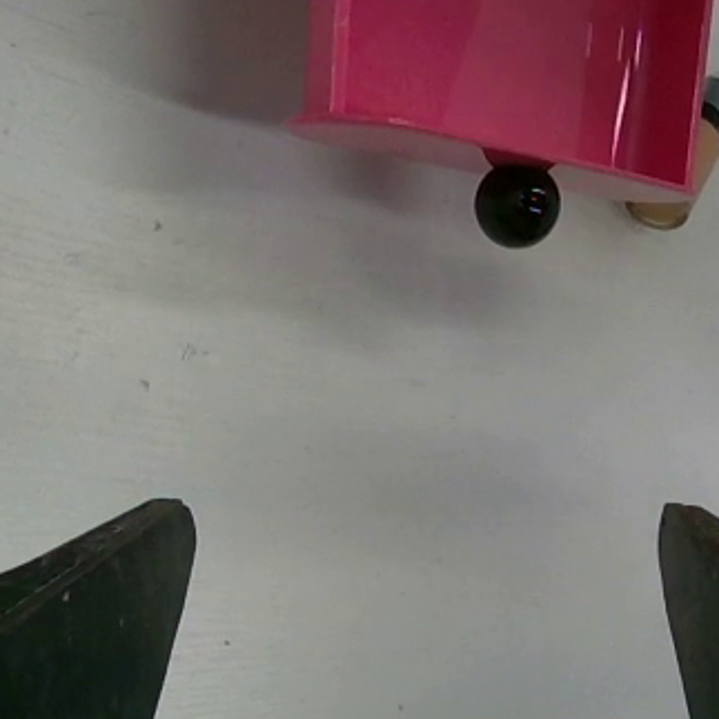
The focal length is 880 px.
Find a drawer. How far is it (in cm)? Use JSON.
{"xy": [515, 14], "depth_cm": 32.1}
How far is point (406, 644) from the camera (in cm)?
37.8
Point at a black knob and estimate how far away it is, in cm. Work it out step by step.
Pixel: (515, 208)
Endpoints: (508, 248), (526, 161)
Size in pixels = √((526 - 508)² + (248 - 161)²) = 89 px
Real size ≈ 3.0 cm
Depth = focal length · real size / size in pixels = 880 · 3.0 / 89 = 29.7 cm
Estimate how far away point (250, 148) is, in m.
0.327
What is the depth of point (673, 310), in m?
0.491
